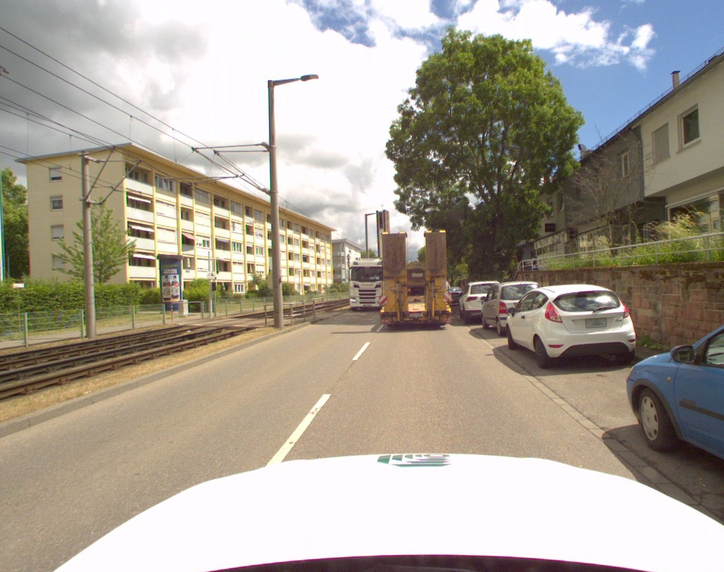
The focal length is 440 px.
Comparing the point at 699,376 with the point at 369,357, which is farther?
the point at 369,357

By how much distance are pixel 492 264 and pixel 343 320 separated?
9.60 m

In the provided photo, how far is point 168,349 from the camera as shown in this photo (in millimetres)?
14678

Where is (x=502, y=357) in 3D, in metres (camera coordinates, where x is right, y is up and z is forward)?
(3.01, -1.50, 9.17)

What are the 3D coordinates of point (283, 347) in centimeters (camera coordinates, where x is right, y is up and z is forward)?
(-204, -163, 1218)

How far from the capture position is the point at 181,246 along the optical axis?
161 feet

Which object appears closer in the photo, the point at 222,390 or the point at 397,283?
the point at 222,390

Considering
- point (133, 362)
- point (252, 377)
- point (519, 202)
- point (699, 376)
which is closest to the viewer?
point (699, 376)

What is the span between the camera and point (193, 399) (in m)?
6.70

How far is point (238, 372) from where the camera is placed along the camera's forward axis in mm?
8733

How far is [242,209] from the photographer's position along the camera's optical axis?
62021mm

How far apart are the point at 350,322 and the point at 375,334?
18.7ft

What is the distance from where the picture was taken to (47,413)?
588 cm

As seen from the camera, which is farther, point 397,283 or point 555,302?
point 397,283

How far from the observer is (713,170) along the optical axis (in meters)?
13.2

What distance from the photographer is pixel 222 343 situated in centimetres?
1481

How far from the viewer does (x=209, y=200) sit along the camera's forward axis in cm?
5447

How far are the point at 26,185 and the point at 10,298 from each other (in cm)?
2816

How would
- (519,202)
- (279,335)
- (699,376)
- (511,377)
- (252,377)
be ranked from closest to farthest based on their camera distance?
(699,376) → (511,377) → (252,377) → (279,335) → (519,202)

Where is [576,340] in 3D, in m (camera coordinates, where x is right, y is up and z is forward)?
(3.66, -0.92, 7.16)

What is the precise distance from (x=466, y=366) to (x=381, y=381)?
192cm

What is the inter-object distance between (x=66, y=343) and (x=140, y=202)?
31.3 m

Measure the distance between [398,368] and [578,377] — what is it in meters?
3.17
